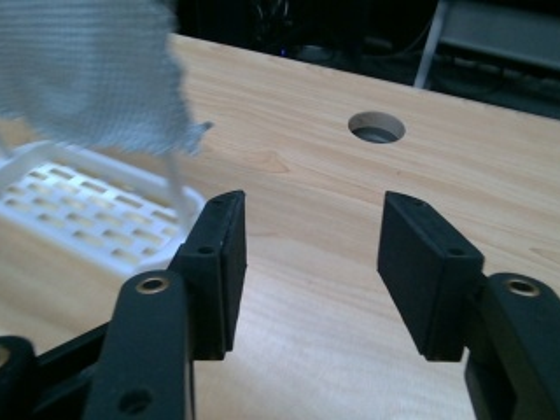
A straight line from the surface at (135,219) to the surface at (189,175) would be 2.4 in long.
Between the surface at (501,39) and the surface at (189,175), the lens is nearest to the surface at (189,175).
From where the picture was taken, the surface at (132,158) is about 11.8 in away.
